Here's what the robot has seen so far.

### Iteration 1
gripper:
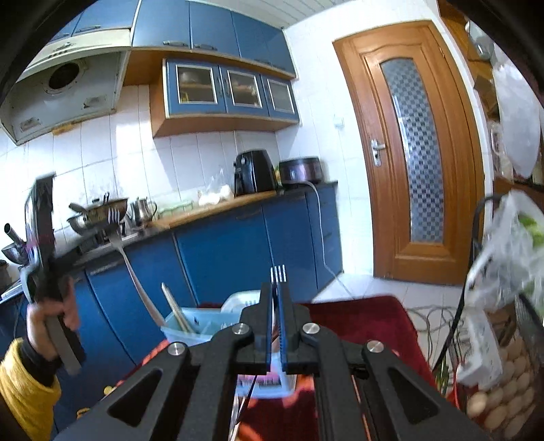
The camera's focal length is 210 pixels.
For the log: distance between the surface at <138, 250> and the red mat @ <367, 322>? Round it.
Roughly 29 in.

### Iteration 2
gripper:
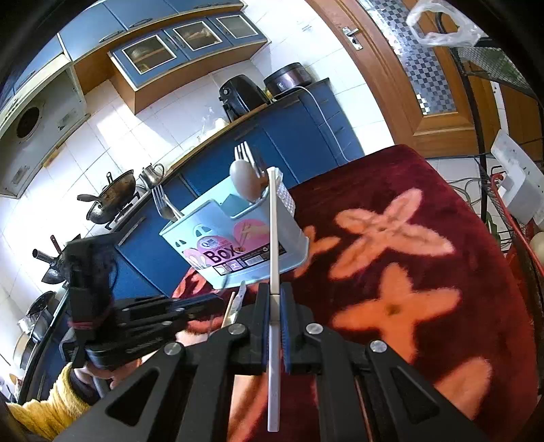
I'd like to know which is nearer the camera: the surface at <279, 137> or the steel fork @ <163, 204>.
The steel fork @ <163, 204>.
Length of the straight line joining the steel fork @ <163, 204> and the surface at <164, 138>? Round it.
Roughly 43 in.

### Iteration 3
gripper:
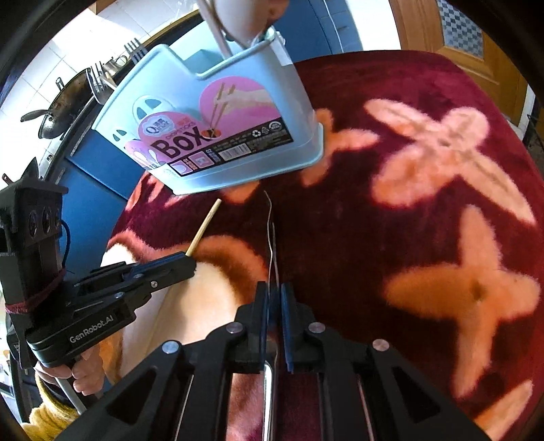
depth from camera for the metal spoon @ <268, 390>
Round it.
Roughly 4 in.
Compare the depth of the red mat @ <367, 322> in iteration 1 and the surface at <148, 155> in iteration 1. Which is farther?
The surface at <148, 155> in iteration 1.
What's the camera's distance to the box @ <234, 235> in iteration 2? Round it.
Roughly 10 in.
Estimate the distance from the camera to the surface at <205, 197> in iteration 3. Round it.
Roughly 8 in.
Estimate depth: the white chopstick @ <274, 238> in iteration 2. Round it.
Roughly 6 in.
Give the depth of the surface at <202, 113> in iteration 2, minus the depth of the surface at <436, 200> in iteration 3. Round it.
44 in.
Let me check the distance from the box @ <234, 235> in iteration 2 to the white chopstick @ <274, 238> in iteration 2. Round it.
Roughly 5 in.
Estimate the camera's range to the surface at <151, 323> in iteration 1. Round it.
Roughly 26 in.
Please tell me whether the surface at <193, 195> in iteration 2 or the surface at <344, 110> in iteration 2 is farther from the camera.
The surface at <344, 110> in iteration 2.
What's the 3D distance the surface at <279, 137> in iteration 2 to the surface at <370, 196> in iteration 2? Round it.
Roughly 33 in.
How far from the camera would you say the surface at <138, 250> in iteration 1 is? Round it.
Roughly 25 in.
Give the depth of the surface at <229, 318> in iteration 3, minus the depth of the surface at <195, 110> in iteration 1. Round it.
-31 in.
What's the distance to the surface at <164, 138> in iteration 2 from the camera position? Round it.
Roughly 44 in.
